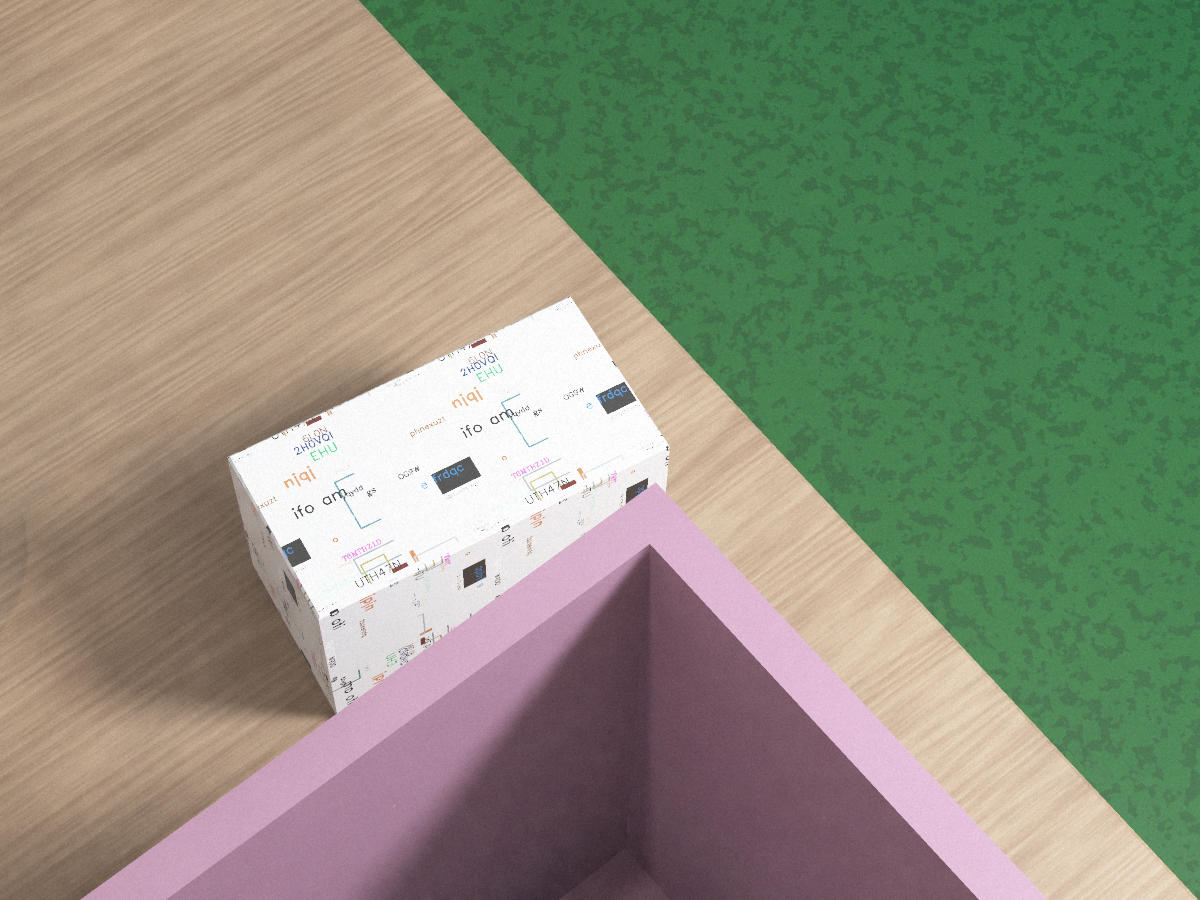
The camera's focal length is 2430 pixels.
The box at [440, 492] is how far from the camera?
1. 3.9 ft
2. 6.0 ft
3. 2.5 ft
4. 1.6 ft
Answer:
3
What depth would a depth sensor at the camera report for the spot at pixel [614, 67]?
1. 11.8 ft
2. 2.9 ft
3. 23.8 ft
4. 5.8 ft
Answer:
4
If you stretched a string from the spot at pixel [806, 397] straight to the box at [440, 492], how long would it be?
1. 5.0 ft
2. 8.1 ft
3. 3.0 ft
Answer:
3
